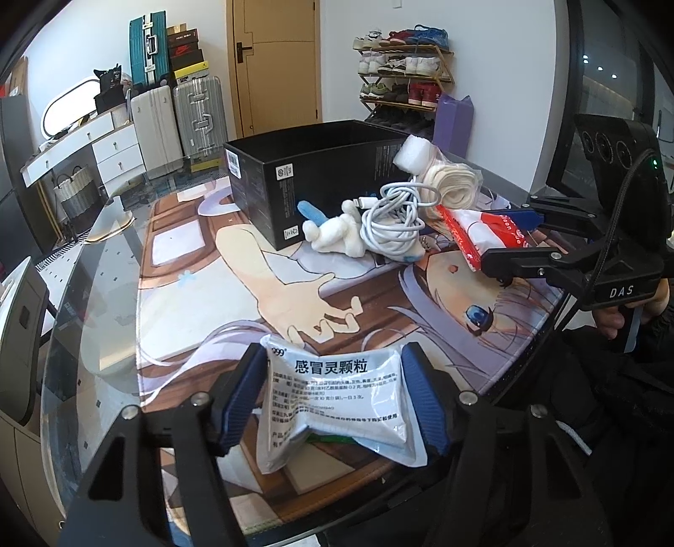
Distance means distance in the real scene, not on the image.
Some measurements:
The distance separating pixel (267, 321) and pixel (508, 93) is roughly 1.701 meters.
Checking pixel (508, 93) against pixel (534, 268), the one with less depth is pixel (534, 268).
In this image, the depth of pixel (267, 321) is roughly 0.154 meters.
In the depth comparison of pixel (494, 322) and pixel (328, 495), the closer one is pixel (328, 495).
